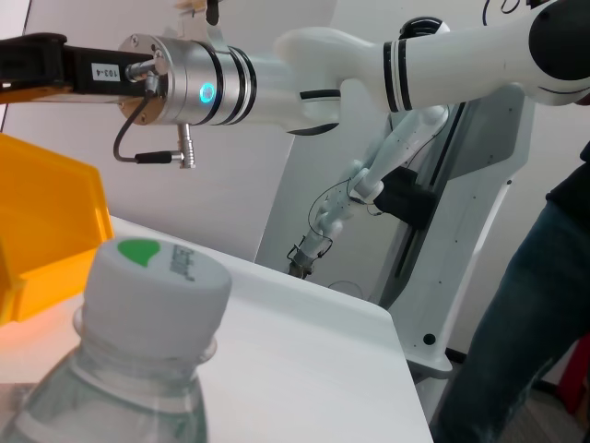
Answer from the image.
(1) Find which of the spot at pixel (253, 275) and the spot at pixel (15, 203) lies farther from the camera.
Solution: The spot at pixel (253, 275).
(2) Find which of the spot at pixel (583, 424) and the spot at pixel (85, 38) lies farther from the camera.
Solution: The spot at pixel (583, 424).
(3) Find which of the spot at pixel (468, 264) and the spot at pixel (37, 349) lies farther from the camera.
Solution: The spot at pixel (468, 264).
(4) Could you estimate how far the spot at pixel (411, 352) is from the camera?
Solution: 212.8 cm.
(5) Straight-line distance, the spot at pixel (37, 349) to the spot at pixel (583, 424)?
Solution: 300.9 cm.
